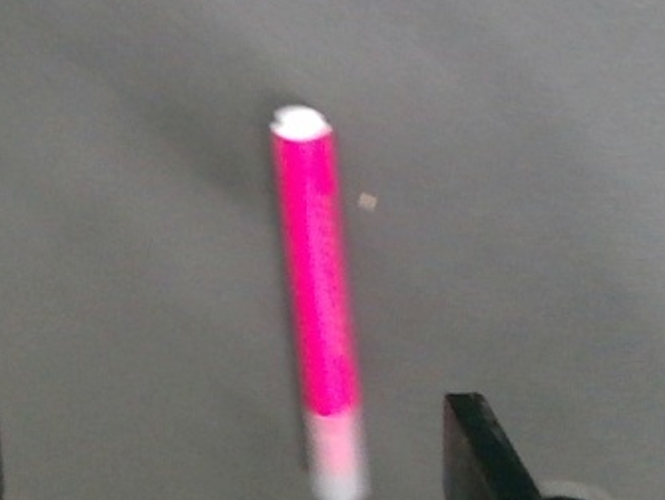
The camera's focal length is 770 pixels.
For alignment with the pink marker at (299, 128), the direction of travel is right.
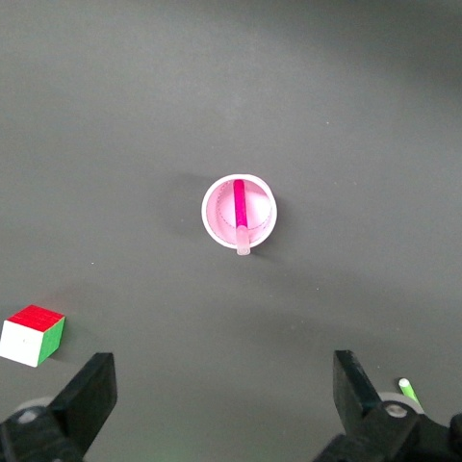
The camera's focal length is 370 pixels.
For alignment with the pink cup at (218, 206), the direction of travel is left.
